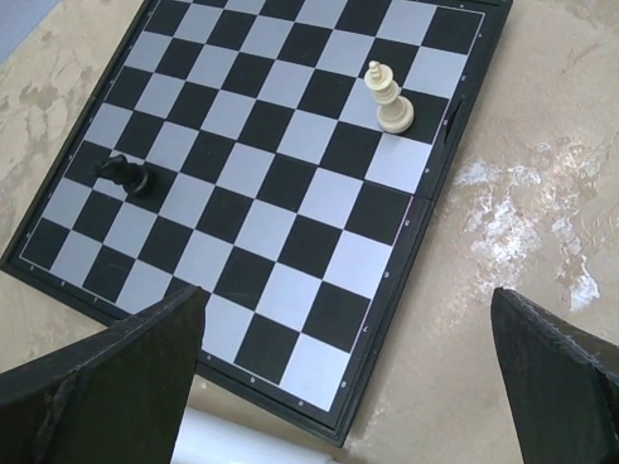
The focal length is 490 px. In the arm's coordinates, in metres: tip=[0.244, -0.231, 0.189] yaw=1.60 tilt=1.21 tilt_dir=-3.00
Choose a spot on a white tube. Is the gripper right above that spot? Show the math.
White tube: at (243, 458)
Going straight down, the gripper lands at: (436, 347)
Offset right in the image ~ -0.111 m
Offset up in the image ~ -0.063 m
Image right, in the arm's axes = (cos(yaw), sin(yaw)) = (cos(1.60), sin(1.60)) = (-0.029, 1.000)
Image up, in the arm's axes = (-sin(yaw), cos(yaw)) = (-1.000, -0.029)
Move = offset right * image right + offset up * image up = -0.111 * (-0.029, 1.000) + (-0.063) * (-1.000, -0.029) = (0.066, -0.109) m
New position = tip + move = (0.244, -0.231) + (0.066, -0.109) = (0.310, -0.340) m
Distance to move = sqrt(0.066**2 + (-0.109)**2) = 0.127 m
Lined up (within 0.02 m)? 0.127 >= 0.02, so no
